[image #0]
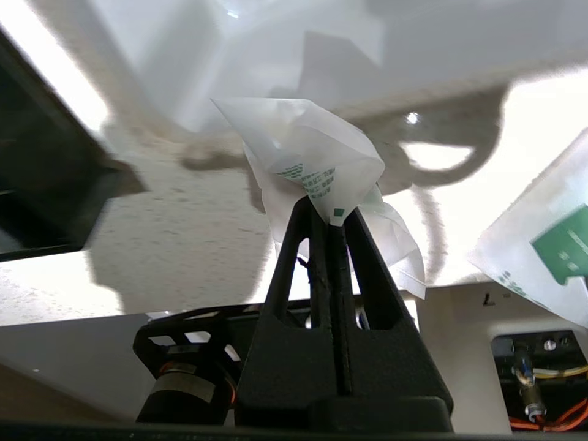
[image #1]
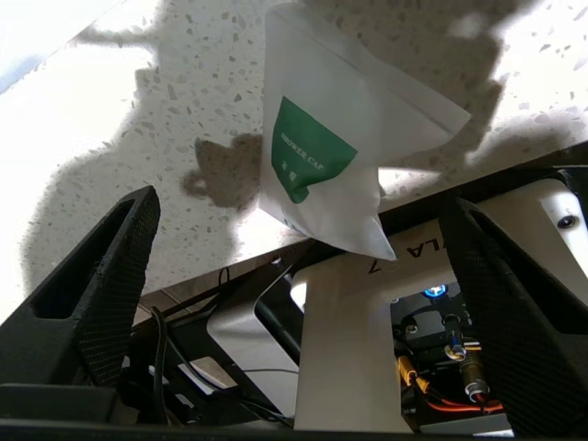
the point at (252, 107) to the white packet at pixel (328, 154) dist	1.8 inches
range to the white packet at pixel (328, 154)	4.9 inches
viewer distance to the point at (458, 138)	6.4 inches
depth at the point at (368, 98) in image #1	4.7 inches
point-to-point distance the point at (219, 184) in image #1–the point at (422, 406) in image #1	11.0 inches
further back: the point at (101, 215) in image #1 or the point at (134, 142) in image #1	the point at (101, 215) in image #1
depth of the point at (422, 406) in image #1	13.5 inches
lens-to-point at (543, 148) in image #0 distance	6.4 inches
